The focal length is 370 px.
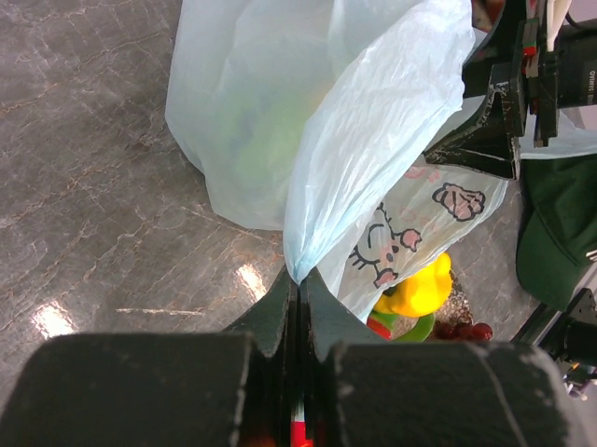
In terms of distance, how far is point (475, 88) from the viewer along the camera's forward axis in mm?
342

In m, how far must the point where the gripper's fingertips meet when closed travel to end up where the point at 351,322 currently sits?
0.06

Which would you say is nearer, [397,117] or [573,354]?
[397,117]

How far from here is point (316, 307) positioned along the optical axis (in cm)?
9.8

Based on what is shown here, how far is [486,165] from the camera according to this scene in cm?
30.3

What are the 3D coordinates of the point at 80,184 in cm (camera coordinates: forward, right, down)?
(26.6, -16.4, -2.9)

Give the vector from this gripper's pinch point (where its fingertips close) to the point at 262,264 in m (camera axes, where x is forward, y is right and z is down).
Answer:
(0.185, -0.036, 0.017)

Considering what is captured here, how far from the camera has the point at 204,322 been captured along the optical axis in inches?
12.09

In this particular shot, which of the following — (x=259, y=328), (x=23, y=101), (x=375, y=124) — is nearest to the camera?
(x=259, y=328)

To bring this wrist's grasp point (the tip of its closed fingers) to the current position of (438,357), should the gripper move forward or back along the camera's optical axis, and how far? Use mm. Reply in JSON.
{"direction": "back", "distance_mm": 116}

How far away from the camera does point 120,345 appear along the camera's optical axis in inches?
1.32

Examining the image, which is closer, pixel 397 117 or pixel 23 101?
pixel 397 117

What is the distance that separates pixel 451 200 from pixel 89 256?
28.7 centimetres

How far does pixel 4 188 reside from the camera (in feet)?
0.80

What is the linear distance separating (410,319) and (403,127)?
28.3 centimetres

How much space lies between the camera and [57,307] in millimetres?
257

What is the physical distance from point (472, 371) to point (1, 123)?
0.32 m

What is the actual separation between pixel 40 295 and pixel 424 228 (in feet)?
0.93

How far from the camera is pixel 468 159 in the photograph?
1.008 ft

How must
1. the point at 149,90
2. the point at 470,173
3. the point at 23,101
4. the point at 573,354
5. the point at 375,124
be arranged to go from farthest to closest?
the point at 573,354
the point at 470,173
the point at 149,90
the point at 23,101
the point at 375,124

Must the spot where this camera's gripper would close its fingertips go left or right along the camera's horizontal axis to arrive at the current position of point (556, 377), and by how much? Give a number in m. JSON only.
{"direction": "right", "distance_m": 0.024}

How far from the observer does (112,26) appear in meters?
0.28

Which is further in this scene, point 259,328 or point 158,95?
point 158,95

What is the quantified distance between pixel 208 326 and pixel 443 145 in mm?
251

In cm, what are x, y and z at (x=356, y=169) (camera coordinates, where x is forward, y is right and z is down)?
(13.9, 2.0, -2.1)

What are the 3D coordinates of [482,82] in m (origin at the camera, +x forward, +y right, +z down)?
(0.333, 0.164, -0.131)

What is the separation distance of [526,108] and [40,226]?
35.1 cm
